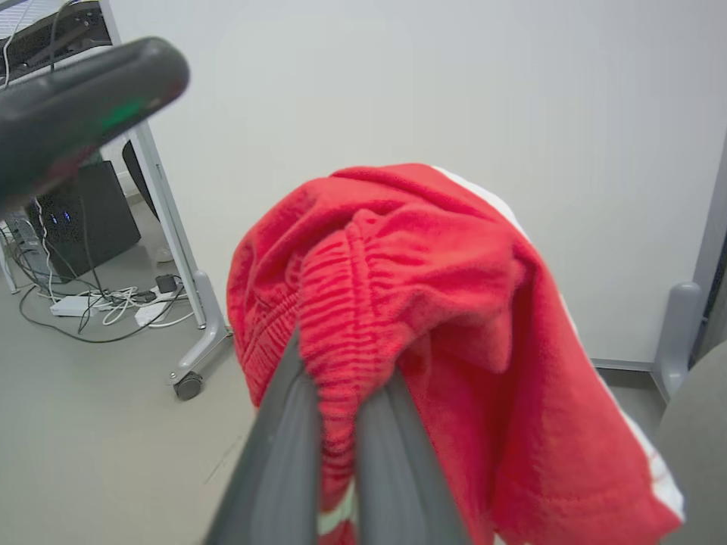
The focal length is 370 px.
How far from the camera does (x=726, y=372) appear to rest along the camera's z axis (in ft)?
1.129

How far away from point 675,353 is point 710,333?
59 mm

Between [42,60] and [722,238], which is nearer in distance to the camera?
[722,238]

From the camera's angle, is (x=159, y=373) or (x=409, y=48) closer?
(x=409, y=48)

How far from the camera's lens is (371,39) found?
1.804 ft

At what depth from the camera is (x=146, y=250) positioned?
1975mm

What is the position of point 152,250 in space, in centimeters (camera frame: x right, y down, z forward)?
(-116.1, -12.3, 195.9)

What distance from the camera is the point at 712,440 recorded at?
321mm

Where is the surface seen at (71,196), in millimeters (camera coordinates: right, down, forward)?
(-1361, -355, 1616)

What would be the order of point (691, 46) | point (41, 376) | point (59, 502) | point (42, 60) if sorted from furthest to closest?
point (41, 376) > point (42, 60) > point (59, 502) > point (691, 46)

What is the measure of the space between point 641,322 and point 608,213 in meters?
0.208

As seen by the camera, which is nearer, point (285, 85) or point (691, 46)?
point (691, 46)

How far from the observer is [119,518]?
1.954ft

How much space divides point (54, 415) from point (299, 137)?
89.0 centimetres

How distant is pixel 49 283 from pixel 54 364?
2.396 ft

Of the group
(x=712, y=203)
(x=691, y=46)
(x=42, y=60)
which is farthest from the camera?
(x=42, y=60)

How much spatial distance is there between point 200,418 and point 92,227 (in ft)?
5.096

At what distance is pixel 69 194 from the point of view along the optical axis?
1604 mm

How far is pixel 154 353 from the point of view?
3.342ft

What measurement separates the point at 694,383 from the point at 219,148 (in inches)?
31.15

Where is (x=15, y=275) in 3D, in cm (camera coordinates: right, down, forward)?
(-164.8, 1.3, 161.1)

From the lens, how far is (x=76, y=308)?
4.296ft

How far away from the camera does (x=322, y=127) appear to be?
635 millimetres
